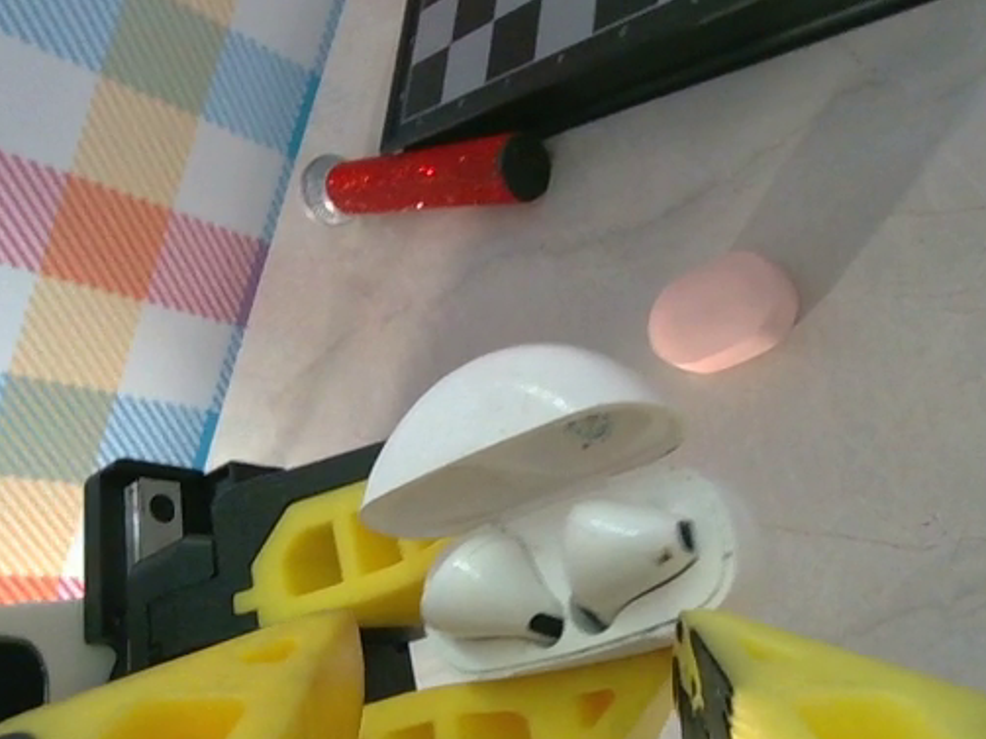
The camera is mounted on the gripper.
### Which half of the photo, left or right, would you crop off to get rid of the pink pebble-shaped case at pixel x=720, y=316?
right

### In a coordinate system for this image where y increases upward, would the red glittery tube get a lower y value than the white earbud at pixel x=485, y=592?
no

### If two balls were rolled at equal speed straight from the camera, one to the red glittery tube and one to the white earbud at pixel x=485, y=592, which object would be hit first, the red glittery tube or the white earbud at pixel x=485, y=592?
the white earbud

